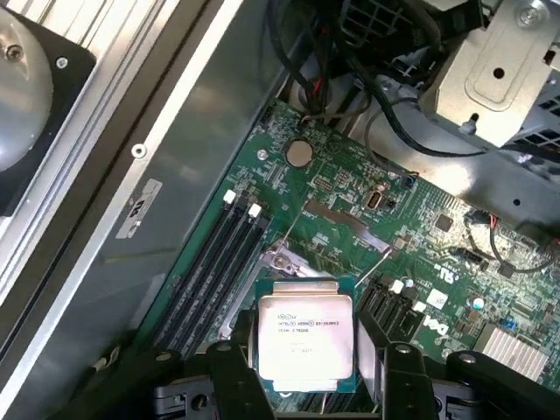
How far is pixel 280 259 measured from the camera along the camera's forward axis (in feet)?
0.84

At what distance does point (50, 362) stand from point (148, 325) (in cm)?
13.6

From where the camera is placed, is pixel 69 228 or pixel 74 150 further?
pixel 74 150

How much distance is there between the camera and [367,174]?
264mm

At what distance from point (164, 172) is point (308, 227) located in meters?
0.13

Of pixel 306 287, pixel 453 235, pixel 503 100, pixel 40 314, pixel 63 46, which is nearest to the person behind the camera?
pixel 40 314

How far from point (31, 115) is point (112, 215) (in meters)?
0.22

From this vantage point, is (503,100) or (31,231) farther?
(31,231)

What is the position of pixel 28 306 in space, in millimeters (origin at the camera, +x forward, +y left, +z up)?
(110, 82, -30)

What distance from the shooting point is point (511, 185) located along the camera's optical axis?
0.28 meters

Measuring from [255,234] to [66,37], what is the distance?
0.24 meters

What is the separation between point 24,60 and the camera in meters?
0.26

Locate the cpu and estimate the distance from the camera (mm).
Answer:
(307, 342), 140 mm

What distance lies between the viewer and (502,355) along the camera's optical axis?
0.25 m

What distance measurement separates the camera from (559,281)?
25.9cm

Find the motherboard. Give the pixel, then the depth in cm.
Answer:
(437, 262), 26.1 cm

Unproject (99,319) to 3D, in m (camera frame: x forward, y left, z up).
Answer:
(0.179, 0.094, -0.055)

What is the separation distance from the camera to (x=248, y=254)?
0.26 metres

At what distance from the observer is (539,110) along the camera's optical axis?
0.722 ft
